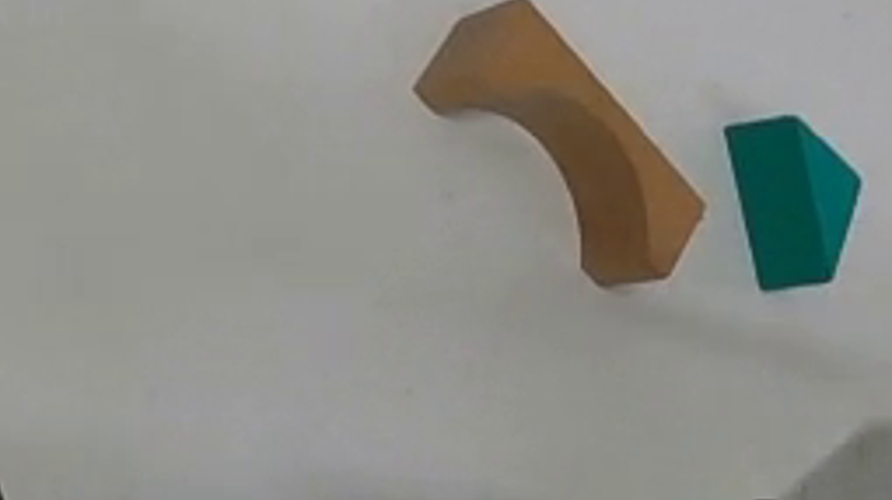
1. If the arm must approach the teal peaked block at (792, 201) from the side without crossing over the tan arch block at (571, 138) in the image, should it come from the left or right?
right
2. Would the left-right distance between the tan arch block at (571, 138) and the teal peaked block at (792, 201) start shrinking if the tan arch block at (571, 138) rolled toward the right of the picture?
yes
